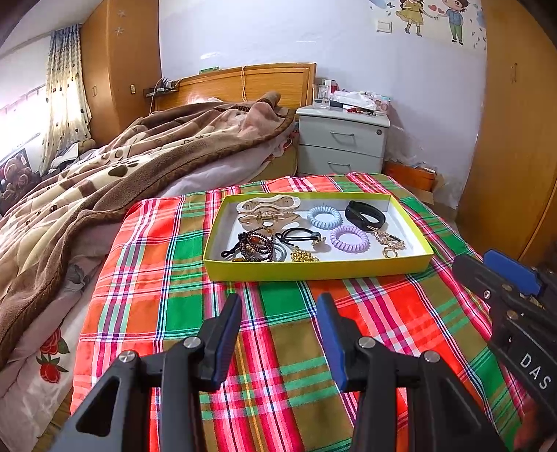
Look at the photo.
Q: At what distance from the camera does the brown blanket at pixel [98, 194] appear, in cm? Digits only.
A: 49.5
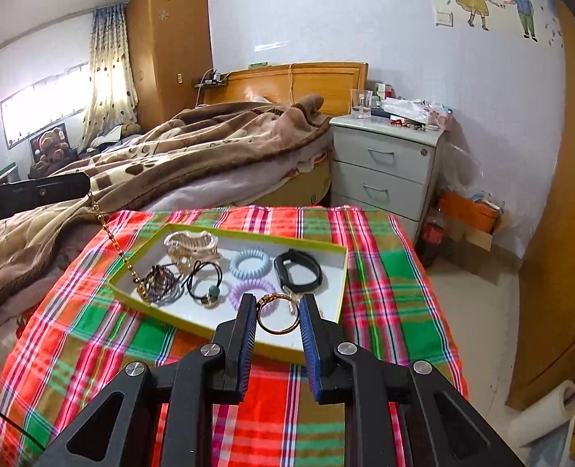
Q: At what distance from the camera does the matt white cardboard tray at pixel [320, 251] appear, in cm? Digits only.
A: 31.7
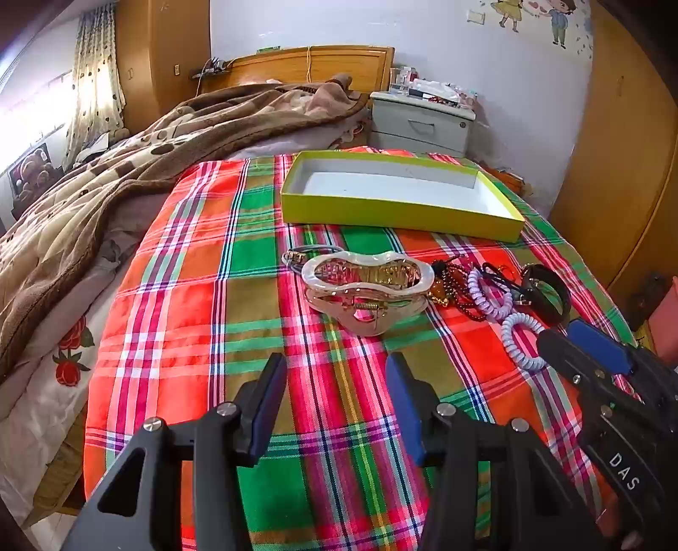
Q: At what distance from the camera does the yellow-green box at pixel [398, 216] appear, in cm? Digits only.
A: 24.9
